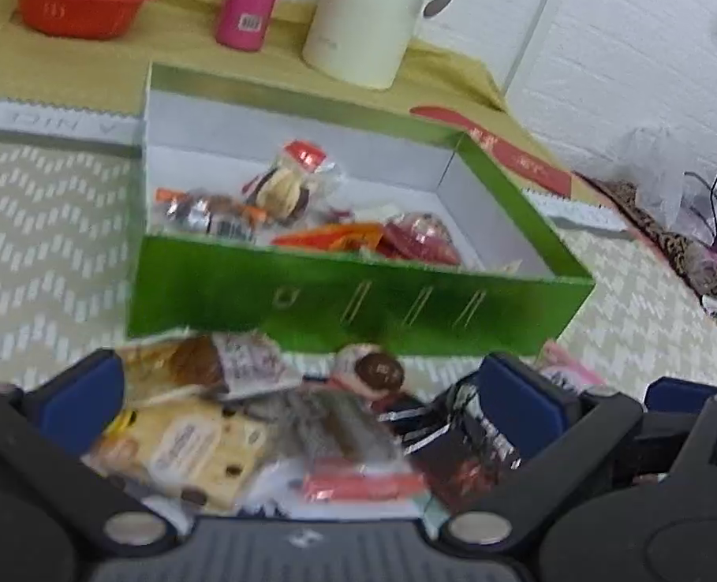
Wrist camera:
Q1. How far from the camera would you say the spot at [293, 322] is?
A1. 300 millimeters

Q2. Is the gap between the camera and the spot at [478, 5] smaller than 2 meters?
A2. yes

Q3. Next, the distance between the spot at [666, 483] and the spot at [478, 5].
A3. 906 millimeters

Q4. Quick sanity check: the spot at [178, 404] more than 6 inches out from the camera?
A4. yes

